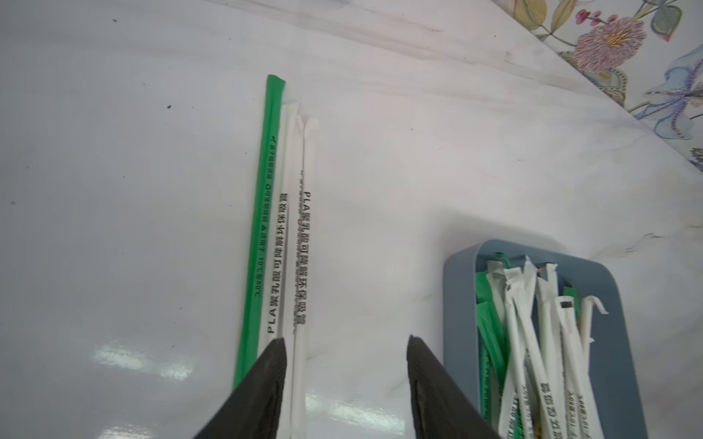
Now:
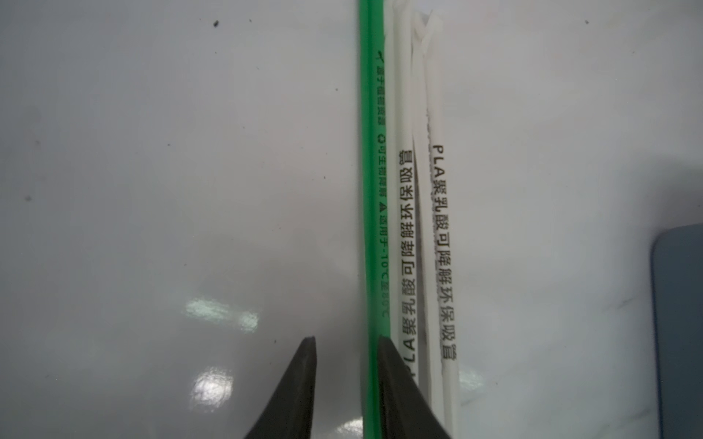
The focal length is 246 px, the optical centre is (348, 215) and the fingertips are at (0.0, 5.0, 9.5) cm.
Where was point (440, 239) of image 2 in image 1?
[302, 248]
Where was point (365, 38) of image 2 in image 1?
[266, 127]
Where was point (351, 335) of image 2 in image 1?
[233, 306]
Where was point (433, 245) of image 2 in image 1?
[296, 251]
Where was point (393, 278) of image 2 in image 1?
[267, 271]
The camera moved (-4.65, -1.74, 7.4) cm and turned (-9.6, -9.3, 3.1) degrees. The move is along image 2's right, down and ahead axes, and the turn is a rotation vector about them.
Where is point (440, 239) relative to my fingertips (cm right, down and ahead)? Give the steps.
Match in image 1: (302, 248)
Lens distortion: small
With the camera's turn undone = (302, 248) rotated by (9.6, 9.3, -3.1) degrees = (343, 208)
Parallax in x = 343 - 440 = -97 px
Pixels from centre = 343 - 348 = -5 px
Depth = (focal length * move right - pixels from centre * move ahead) / parallax = (246 * (-4.65) - (-5) * 7.4) / (-97) = (-1143.9 - (-37)) / (-97) = -1106.9 / (-97) = 11.4 cm
Right of the camera = (x - centre x) * depth / focal length = (440 - 348) * 11.4 / 246 = 4.3 cm
Down from the camera = (y - centre y) * depth / focal length = (239 - 215) * 11.4 / 246 = 1.1 cm
Offset = (right, down, depth) - fingertips = (4.3, 1.1, 11.4) - (0.0, 5.0, 9.5) = (4.3, -3.9, 1.9) cm
Between the fingers? no
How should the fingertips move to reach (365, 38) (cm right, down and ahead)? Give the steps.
Match in image 1: (266, 127)
Lens distortion: small
With the camera's turn undone = (266, 127) rotated by (9.6, 9.3, -3.1) degrees = (298, 86)
Parallax in x = 298 - 365 = -67 px
Pixels from centre = 298 - 348 = -50 px
Depth = (focal length * move right - pixels from centre * move ahead) / parallax = (246 * (-4.65) - (-50) * 7.4) / (-67) = (-1143.9 - (-370)) / (-67) = -773.9 / (-67) = 11.6 cm
Right of the camera ~ 0.8 cm
Down from the camera ~ -7.8 cm
Offset = (right, down, depth) - fingertips = (0.8, -7.8, 11.6) - (0.0, 5.0, 9.5) = (0.8, -12.8, 2.1) cm
Between the fingers? no
